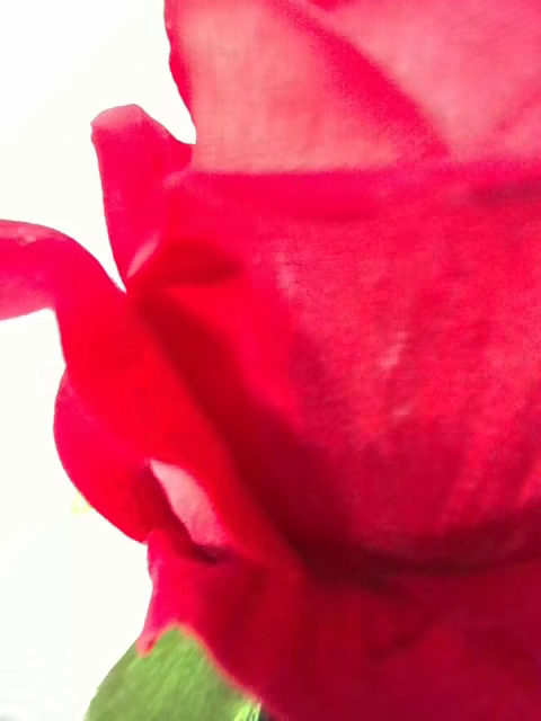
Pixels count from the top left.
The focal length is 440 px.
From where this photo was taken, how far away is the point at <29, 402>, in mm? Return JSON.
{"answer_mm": 209}
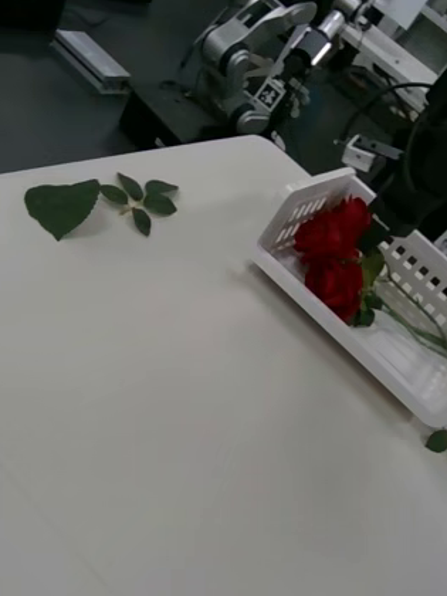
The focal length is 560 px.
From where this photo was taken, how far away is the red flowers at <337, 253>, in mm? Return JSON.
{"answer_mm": 779}
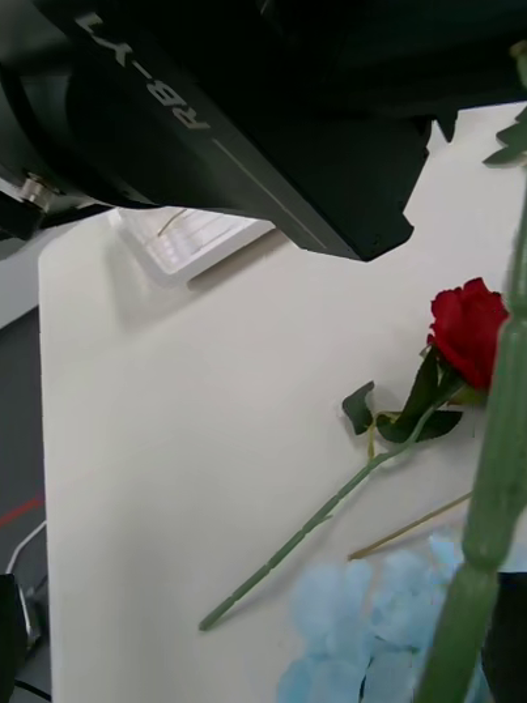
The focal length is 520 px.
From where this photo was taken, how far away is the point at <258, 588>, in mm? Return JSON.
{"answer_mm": 346}
